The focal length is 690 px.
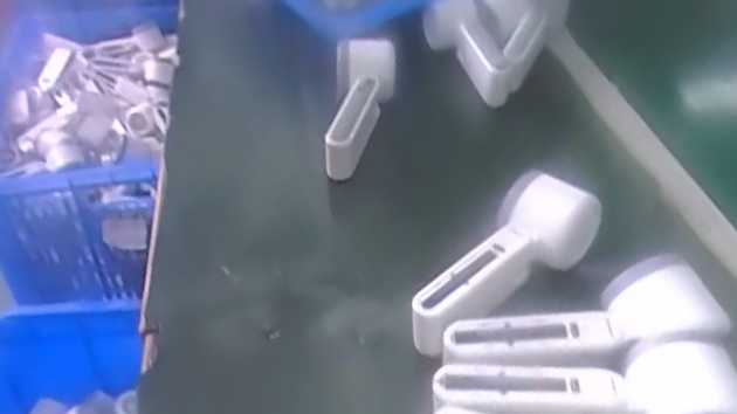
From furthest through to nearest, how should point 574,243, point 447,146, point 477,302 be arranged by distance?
point 447,146
point 574,243
point 477,302

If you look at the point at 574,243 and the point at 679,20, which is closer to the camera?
the point at 574,243

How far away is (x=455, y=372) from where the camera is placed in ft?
1.260

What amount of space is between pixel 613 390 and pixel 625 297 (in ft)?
0.211

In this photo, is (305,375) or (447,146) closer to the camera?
(305,375)

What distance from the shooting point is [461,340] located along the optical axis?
40.2cm

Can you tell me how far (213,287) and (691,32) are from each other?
0.957 meters

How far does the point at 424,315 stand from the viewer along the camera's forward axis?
1.355 ft

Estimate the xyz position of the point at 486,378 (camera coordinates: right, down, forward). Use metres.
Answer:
(0.065, 0.095, 0.383)

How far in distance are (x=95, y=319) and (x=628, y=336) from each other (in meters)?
0.721

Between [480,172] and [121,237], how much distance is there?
2.053 feet

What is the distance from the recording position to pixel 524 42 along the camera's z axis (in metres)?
0.648

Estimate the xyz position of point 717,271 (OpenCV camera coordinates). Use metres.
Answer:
(0.247, 0.046, 0.488)

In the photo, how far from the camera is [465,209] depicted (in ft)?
2.305

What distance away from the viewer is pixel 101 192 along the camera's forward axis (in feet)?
3.370

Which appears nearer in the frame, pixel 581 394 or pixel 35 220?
pixel 581 394

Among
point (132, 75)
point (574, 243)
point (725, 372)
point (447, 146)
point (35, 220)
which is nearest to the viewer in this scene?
point (725, 372)

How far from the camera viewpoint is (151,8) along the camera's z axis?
1.083 m

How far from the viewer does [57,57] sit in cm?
100.2

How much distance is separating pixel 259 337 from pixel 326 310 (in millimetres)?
47

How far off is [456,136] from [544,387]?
1.236 ft

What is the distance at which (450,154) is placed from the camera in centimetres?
71.2

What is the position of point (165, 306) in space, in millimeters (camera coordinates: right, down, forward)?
(-143, 70, 486)
